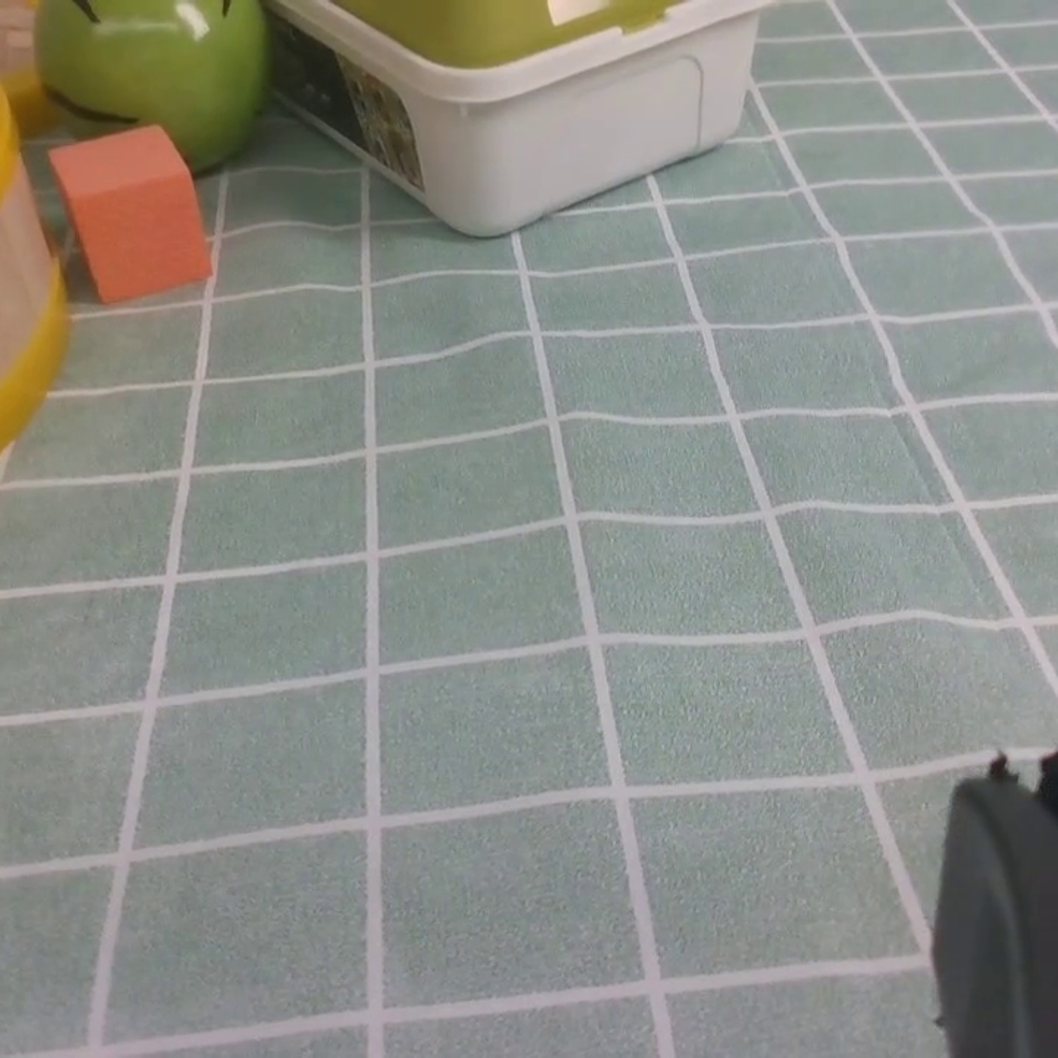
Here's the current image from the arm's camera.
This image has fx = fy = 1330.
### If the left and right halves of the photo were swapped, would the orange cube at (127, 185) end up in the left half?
No

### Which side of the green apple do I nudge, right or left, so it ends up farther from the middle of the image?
Right

